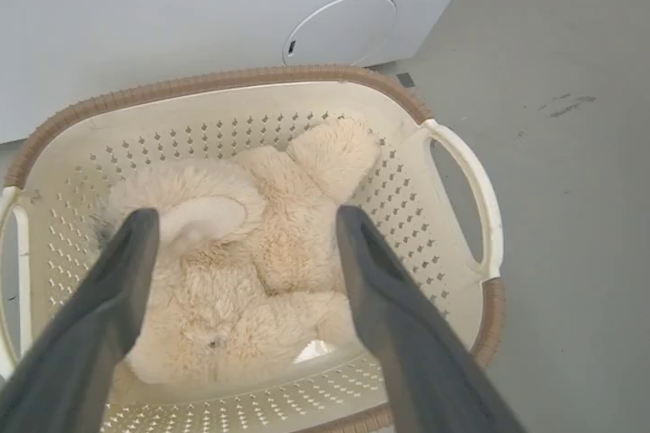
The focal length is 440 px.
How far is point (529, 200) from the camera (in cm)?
47.7
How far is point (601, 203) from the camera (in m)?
0.482
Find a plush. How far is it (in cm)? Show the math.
Location: (248, 300)
Endpoints: (230, 160), (282, 370)
Apparent span = sqrt((282 - 230)^2 + (370 - 160)^2) = 216 px
Physical span: about 14.5 cm
Depth = focal length * physical span / apparent span = 440 * 14.5 / 216 = 29.5 cm
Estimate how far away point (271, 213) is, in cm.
31.7
